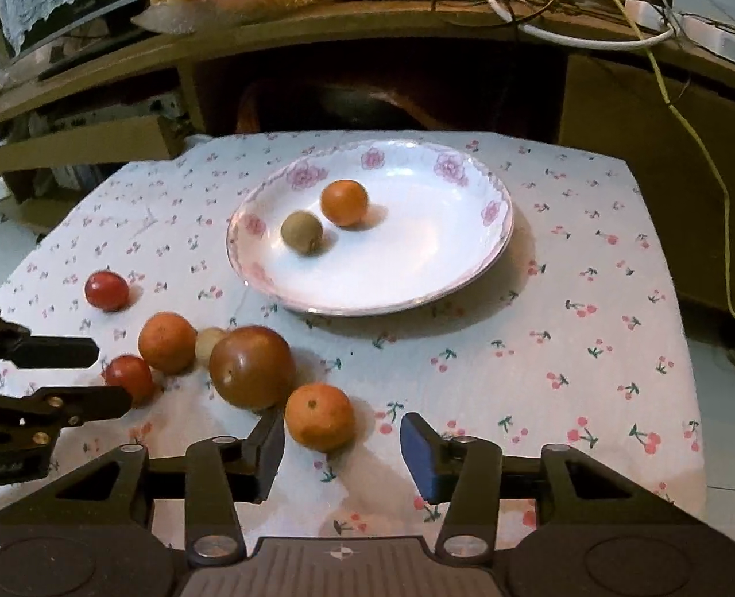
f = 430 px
How far apart are the point at 359,370 and the point at 54,34 in real space, point to point?
99.0 cm
Check: the point at 382,286 nearer than 45 cm to camera? Return a boolean.
true
Is the point at 573,271 or the point at 76,111 the nearer one?
the point at 573,271
In this image, which is closer: the point at 54,34 or the point at 245,375?
the point at 245,375
How far away from the viewer does the point at 359,370 sit?
21.9 cm
camera to the point at 80,464 distance pls
19.0 cm
Estimate the real-world distance between the point at 382,286 and the point at 76,111.
61.3 cm
